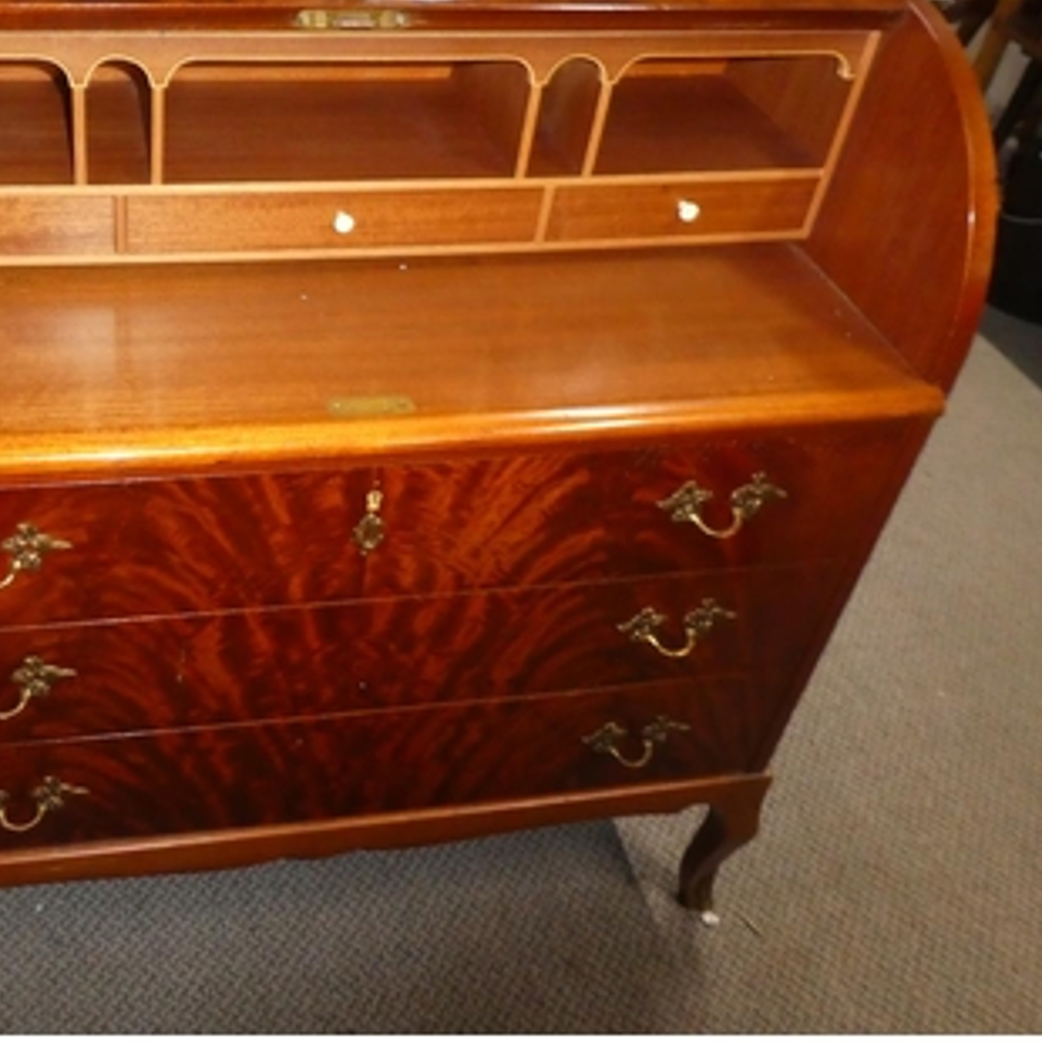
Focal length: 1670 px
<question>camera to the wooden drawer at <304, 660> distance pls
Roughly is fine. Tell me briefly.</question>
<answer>5 feet from the camera.</answer>
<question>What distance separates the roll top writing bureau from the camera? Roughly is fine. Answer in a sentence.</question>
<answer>I'd say 5 feet.</answer>
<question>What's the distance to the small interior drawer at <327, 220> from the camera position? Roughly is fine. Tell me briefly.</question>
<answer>5 feet, roughly.</answer>
